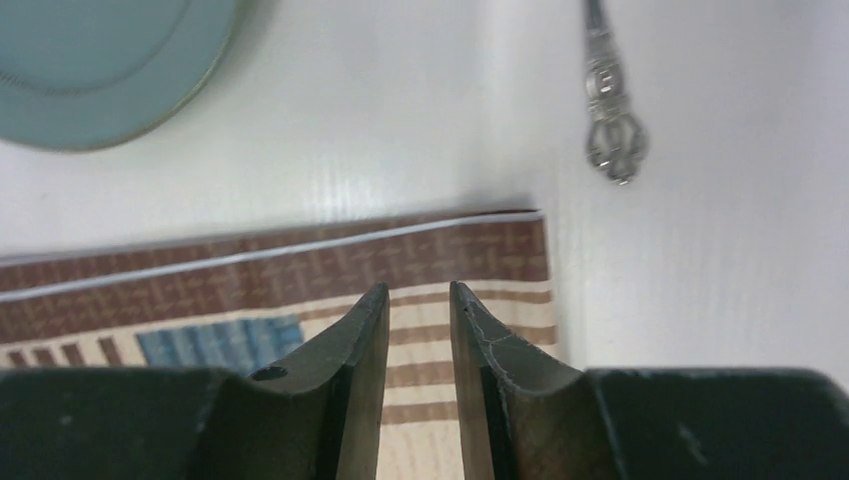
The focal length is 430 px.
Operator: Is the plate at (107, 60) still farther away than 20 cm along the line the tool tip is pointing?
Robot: No.
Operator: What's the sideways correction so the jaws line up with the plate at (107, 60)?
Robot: 15.1 cm left.
